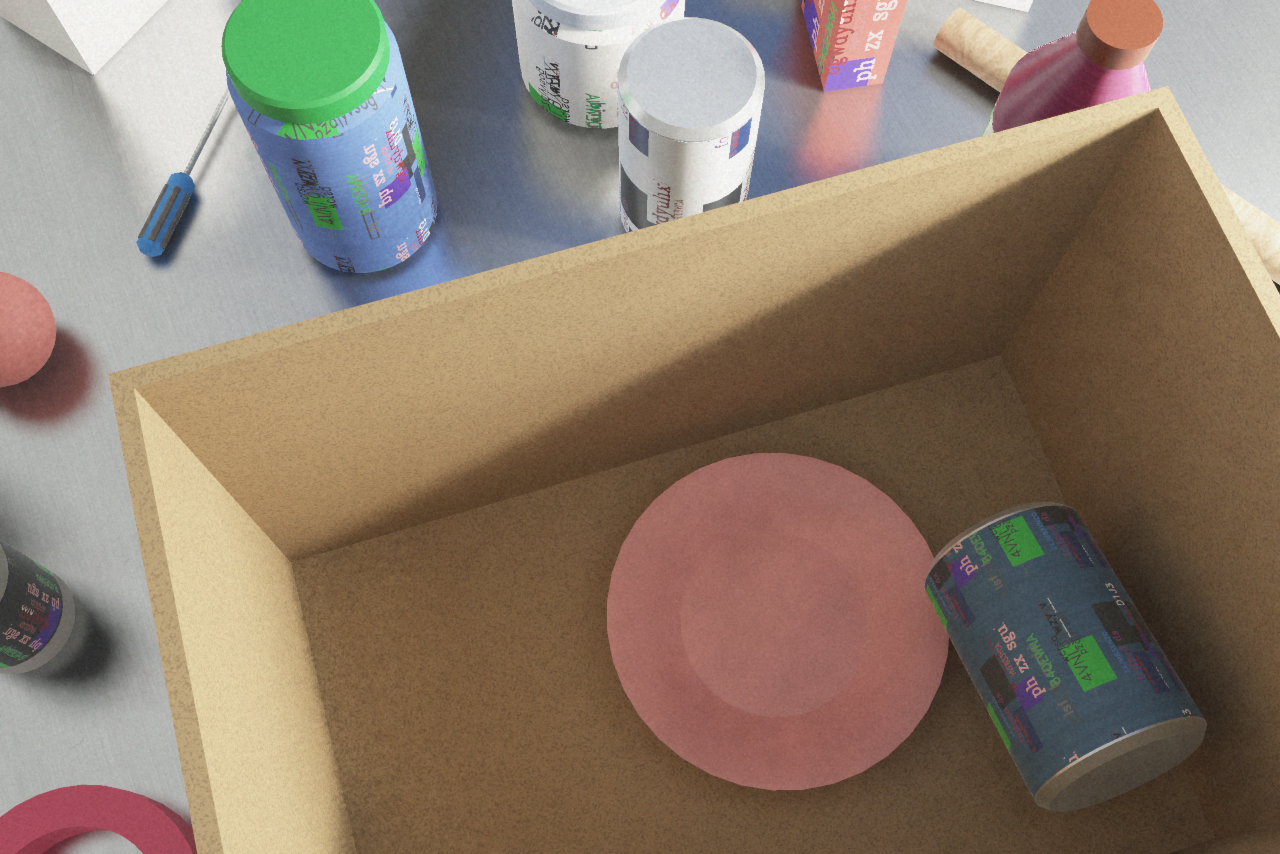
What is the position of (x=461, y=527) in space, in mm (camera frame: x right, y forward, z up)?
(-86, 646, -48)

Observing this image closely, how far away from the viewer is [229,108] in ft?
2.404

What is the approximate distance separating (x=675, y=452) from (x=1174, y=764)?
10.31 inches

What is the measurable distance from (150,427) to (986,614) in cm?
33.1

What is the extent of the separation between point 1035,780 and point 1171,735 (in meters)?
0.055

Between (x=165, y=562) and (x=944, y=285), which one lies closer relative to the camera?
(x=165, y=562)

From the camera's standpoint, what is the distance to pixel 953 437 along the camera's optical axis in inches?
26.15

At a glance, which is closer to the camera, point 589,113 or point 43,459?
point 43,459

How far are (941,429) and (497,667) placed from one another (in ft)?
0.807

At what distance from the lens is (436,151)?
72.4cm

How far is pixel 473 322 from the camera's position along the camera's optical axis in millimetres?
468

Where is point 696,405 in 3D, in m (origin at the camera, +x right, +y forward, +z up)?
(0.026, 0.612, 0.010)

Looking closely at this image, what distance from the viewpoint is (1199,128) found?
2.404 feet

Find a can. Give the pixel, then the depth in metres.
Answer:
(1061,657), 0.527 metres

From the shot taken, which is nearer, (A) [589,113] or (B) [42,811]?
(B) [42,811]

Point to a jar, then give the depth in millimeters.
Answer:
(333,127), 575 millimeters

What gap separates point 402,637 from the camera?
0.627 meters

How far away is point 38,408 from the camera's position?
2.196ft

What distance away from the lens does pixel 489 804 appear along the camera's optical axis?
0.600 meters
